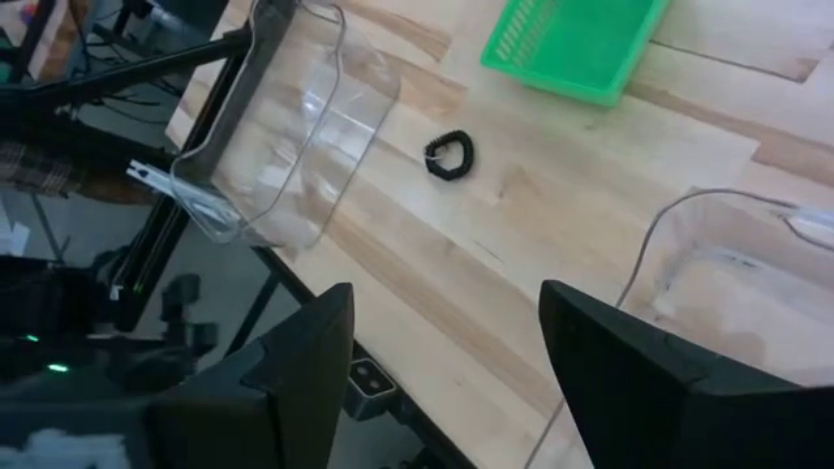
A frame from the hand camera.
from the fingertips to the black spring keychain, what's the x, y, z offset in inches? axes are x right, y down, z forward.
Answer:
(0.9, -2.8, 11.4)
